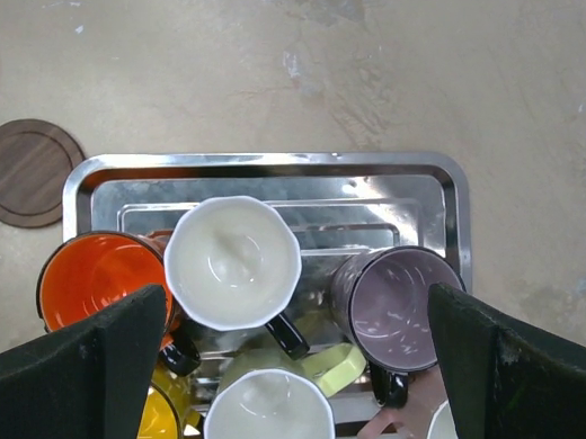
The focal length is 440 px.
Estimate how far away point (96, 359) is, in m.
0.10
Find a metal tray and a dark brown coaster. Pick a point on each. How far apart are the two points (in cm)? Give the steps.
Metal tray: pixel (348, 204), depth ≈ 39.9 cm
Dark brown coaster: pixel (23, 163), depth ≈ 36.1 cm
Difference across the image ≈ 27.4 cm
Depth difference = 39.9 - 36.1 = 3.8 cm
Distance = √(difference across the image² + depth difference²) = √(27.4² + 3.8²) = 27.7 cm
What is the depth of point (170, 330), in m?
0.31
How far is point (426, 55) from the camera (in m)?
0.41
